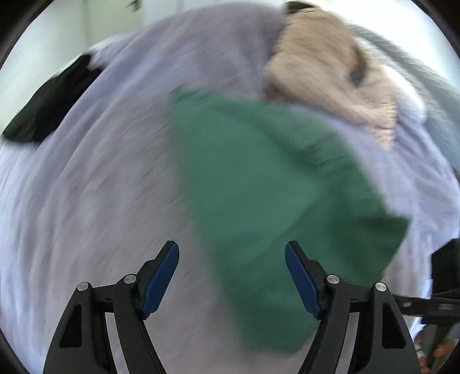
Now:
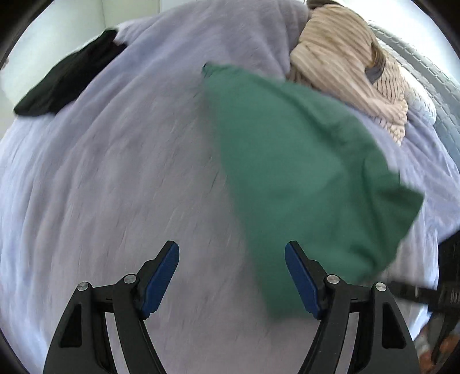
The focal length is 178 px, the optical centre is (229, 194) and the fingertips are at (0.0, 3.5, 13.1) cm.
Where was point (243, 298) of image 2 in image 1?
[217, 330]
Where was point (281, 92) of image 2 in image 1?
[253, 115]
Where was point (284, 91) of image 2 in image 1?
[256, 114]
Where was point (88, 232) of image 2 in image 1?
[75, 267]
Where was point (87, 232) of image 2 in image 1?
[74, 267]
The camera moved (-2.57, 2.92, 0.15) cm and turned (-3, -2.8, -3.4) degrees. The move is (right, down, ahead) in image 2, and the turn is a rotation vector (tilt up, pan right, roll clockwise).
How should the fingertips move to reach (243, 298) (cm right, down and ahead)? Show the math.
Match in image 1: (217, 330)
Lens distortion: too large to triangulate
Depth by eye ~ 15.7 cm
Right of the camera ~ 1.3 cm
Down from the camera ~ 10.5 cm
From the fingertips = (right, down, depth) - fingertips = (1.3, 10.5, 15.7) - (0.0, 3.5, 13.1) = (1.3, 7.0, 2.6) cm
If I closed now, would that point be between the fingertips? no
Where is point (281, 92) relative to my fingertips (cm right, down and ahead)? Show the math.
Match in image 1: (253, 115)
Lens distortion: too large to triangulate
Depth by eye ~ 22.3 cm
Right of the camera ~ 7.6 cm
Down from the camera ~ -14.9 cm
From the fingertips = (right, down, depth) - fingertips = (7.6, -14.9, 22.3) - (0.0, 3.5, 13.1) = (7.6, -18.4, 9.2) cm
If I closed now, would that point be between the fingertips? no
